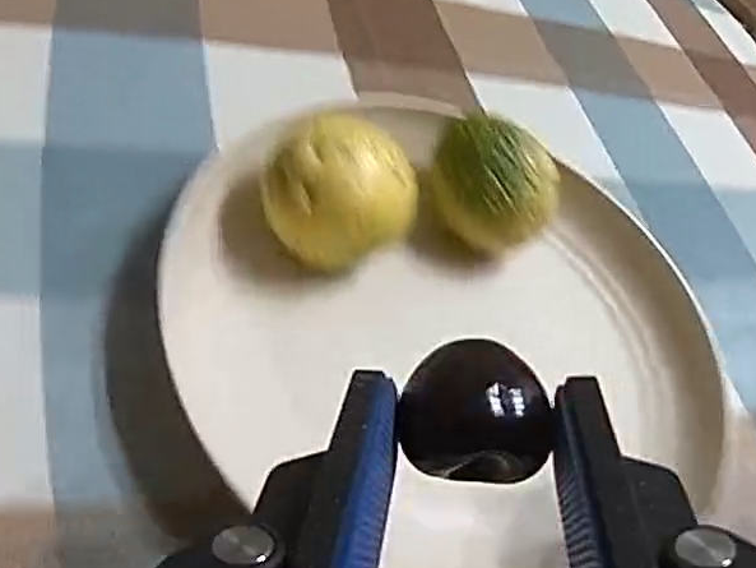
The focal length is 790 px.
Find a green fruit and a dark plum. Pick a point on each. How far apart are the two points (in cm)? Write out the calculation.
Green fruit: at (495, 181), depth: about 29.2 cm
Dark plum: at (474, 426), depth: about 12.6 cm
Gap across the image: about 4.4 cm
Depth gap = 29.2 - 12.6 = 16.6 cm
Straight-line distance = sqrt(gap across the image^2 + depth gap^2) = sqrt(4.4^2 + 16.6^2) = 17.2 cm
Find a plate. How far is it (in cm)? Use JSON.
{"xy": [597, 312], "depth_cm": 32.4}
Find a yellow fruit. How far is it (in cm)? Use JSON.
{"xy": [337, 189], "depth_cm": 24.6}
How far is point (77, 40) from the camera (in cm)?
30.3
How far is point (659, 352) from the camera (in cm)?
31.3
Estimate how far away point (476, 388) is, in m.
0.129
